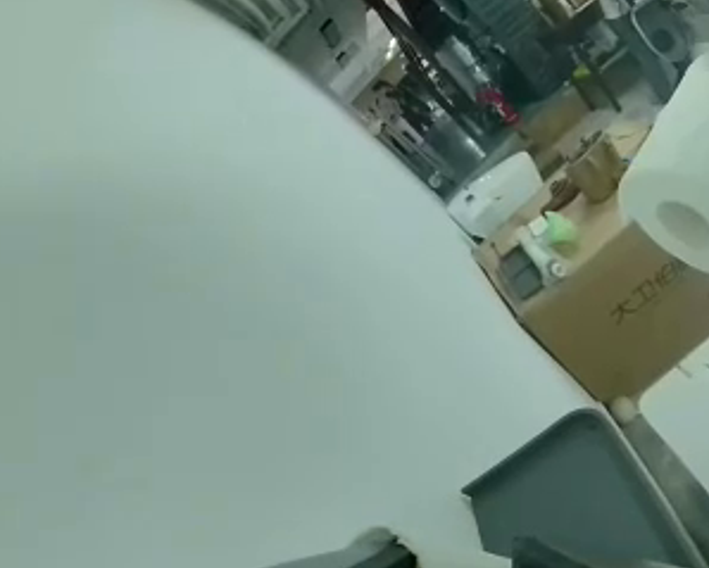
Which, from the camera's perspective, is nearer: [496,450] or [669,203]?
[669,203]

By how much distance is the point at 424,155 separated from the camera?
4.073 metres

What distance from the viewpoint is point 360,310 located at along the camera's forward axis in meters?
0.274

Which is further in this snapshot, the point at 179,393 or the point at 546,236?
the point at 546,236

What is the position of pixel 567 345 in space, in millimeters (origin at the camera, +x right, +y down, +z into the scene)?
(635, 165, 943)

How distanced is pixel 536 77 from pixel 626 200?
465.1 cm

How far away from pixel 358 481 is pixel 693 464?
2.809 ft

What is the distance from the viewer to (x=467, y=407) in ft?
0.872

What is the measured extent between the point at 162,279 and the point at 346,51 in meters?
5.133

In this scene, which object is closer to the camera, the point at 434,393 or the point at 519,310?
the point at 434,393

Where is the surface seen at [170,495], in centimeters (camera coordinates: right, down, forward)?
(-5.5, 5.5, 8.8)

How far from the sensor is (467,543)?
0.135 metres

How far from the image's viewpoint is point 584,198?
1103mm

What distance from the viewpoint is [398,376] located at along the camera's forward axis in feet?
0.758

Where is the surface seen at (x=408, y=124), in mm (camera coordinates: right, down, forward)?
(552, -1881, 4216)

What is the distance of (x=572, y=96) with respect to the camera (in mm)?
3369

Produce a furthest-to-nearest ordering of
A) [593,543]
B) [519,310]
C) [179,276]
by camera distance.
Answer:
1. [519,310]
2. [179,276]
3. [593,543]

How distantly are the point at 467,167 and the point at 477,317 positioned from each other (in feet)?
12.759

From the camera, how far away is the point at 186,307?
155 mm

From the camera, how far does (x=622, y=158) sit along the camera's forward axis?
1.000 m

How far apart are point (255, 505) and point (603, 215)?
1.200m

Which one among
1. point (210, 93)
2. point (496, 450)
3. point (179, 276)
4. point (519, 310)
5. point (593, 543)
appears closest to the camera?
point (593, 543)

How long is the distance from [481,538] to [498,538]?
0.012 metres
